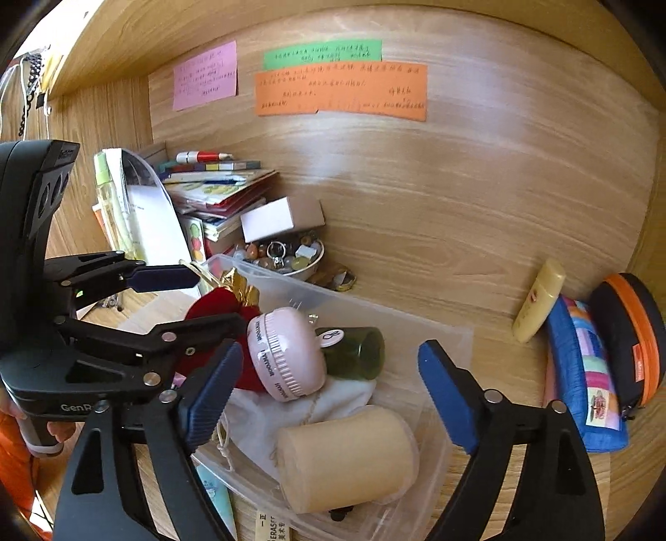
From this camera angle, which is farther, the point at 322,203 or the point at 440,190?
the point at 322,203

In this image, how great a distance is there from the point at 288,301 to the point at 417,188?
7.11 inches

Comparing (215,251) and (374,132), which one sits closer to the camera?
(374,132)

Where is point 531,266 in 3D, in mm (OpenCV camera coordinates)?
(241, -12, 236)

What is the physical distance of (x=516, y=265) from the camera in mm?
245

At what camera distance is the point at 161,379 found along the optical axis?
0.255ft

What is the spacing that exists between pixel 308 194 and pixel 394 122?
13.8cm

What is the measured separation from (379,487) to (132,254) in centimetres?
40.8

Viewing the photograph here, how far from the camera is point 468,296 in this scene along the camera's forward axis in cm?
29.3

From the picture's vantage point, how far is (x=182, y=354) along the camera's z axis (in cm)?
10.2

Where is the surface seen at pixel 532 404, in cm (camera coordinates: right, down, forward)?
(20.7, 13.0, 17.5)

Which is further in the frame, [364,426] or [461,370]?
[364,426]

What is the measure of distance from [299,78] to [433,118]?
156 millimetres

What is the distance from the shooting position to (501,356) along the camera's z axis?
0.758ft

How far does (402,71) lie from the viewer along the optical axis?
0.620ft

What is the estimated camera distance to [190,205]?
0.812 feet

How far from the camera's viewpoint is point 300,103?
24.9 centimetres
